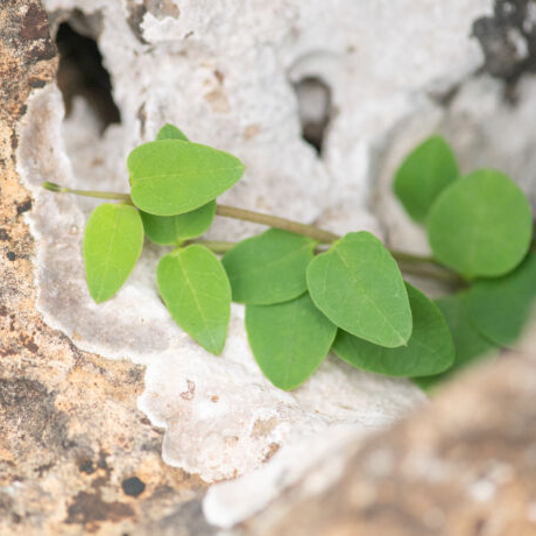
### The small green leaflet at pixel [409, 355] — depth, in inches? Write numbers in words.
ten inches

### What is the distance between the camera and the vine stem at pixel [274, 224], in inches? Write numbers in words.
ten inches

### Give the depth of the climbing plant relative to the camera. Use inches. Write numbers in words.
ten inches

